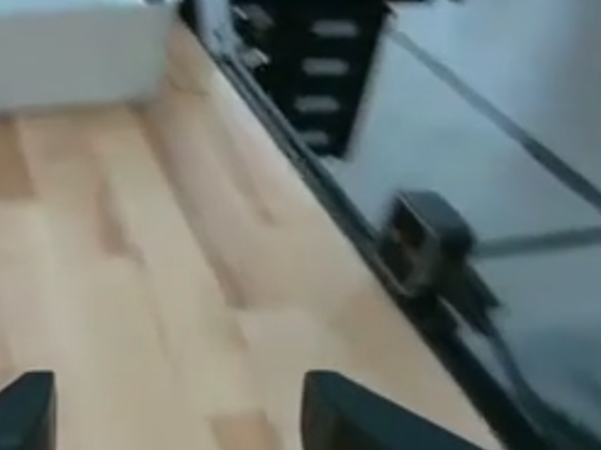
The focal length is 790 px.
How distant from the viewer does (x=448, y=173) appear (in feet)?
7.76

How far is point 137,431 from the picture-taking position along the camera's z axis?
349 millimetres

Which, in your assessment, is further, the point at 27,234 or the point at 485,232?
the point at 485,232

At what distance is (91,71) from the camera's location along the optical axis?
0.56 meters

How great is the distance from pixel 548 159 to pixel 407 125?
0.41m

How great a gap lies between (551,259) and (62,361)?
6.128ft

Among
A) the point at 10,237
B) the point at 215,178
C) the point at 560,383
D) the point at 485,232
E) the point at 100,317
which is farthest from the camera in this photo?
the point at 485,232

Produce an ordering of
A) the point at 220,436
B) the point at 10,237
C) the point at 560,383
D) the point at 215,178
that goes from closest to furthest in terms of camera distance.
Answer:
the point at 220,436 < the point at 10,237 < the point at 215,178 < the point at 560,383

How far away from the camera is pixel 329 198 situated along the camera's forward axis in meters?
0.54

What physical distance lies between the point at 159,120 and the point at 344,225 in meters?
0.17

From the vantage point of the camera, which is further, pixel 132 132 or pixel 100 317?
pixel 132 132

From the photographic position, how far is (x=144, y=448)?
1.123 feet

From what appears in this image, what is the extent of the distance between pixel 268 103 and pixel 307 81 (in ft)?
0.76

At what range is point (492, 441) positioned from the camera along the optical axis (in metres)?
0.39

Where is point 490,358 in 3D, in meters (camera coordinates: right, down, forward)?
(0.093, 0.069, 0.429)

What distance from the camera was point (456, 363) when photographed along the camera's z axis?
1.407 ft

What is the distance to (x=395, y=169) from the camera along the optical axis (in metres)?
2.33

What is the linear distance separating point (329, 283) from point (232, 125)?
18.6 centimetres

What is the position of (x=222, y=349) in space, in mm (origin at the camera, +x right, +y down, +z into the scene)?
(-40, 64, 405)

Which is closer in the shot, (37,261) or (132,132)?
(37,261)

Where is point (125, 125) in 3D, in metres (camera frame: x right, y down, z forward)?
(-0.129, -0.074, 0.574)

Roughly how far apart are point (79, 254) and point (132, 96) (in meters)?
0.19

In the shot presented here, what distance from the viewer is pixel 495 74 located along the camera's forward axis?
302.6 cm
